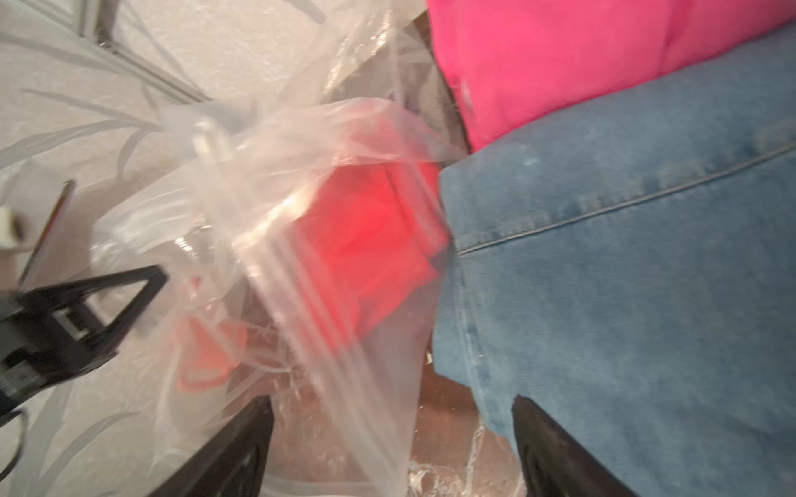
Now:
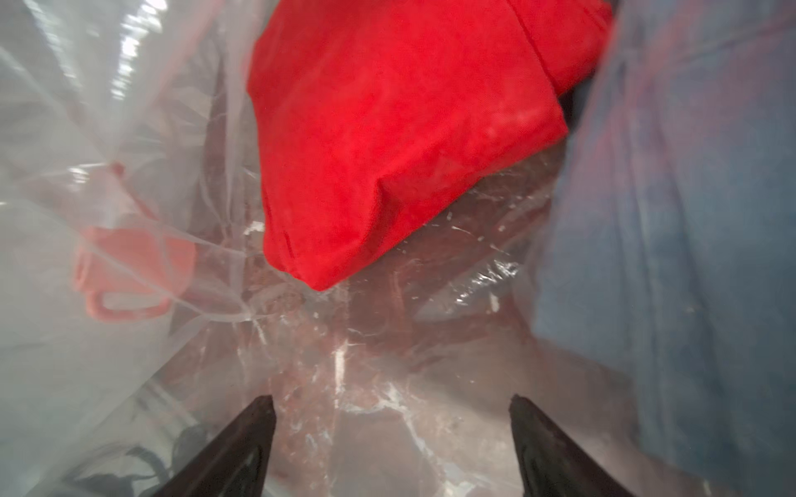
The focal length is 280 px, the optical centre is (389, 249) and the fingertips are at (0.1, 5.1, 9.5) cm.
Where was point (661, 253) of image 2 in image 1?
[470, 332]
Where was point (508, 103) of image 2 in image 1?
[410, 263]
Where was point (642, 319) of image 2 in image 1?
[467, 360]
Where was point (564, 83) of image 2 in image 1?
[430, 255]
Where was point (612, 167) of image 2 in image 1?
[452, 292]
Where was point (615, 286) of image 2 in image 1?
[458, 346]
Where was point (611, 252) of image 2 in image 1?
[454, 330]
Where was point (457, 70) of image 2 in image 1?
[389, 245]
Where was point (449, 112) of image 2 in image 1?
[387, 264]
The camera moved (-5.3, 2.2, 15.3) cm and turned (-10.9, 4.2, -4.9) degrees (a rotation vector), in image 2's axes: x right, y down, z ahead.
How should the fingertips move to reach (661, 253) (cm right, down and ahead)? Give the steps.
Match in image 1: (470, 332)
Lens distortion: small
With the camera's turn undone = (470, 332) rotated by (10.9, -4.2, 4.9) degrees = (441, 281)
Shift in x = 441 - 661 = -220 px
Pixels from centre = 441 - 389 = 52 px
Depth = (focal length * move right - pixels from centre * move ahead) / shift = (280 * (-5.3) - 52 * 15.3) / (-220) = (-1484 - 795.6) / (-220) = -2279.6 / (-220) = 10.4 cm
Right of the camera = (x - centre x) * depth / focal length = (661 - 389) * 10.4 / 280 = 10.1 cm
Down from the camera = (y - centre y) * depth / focal length = (253 - 249) * 10.4 / 280 = 0.1 cm
Offset = (right, down, depth) - fingertips = (10.1, 0.1, 10.4) - (0.1, 5.1, 9.5) = (10.0, -5.0, 0.9) cm
Between the fingers? no
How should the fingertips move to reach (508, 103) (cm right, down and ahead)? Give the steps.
Match in image 1: (410, 263)
Lens distortion: small
With the camera's turn undone = (410, 263) rotated by (10.9, -4.2, 4.9) degrees = (391, 210)
Shift in x = 391 - 508 = -117 px
Pixels from centre = 391 - 389 = 2 px
Depth = (focal length * move right - pixels from centre * move ahead) / shift = (280 * (-5.3) - 2 * 15.3) / (-117) = (-1484 - 30.6) / (-117) = -1514.6 / (-117) = 12.9 cm
Right of the camera ≈ 5.5 cm
Down from the camera ≈ -6.3 cm
Offset = (right, down, depth) - fingertips = (5.5, -6.3, 12.9) - (0.1, 5.1, 9.5) = (5.4, -11.4, 3.4) cm
Between the fingers? no
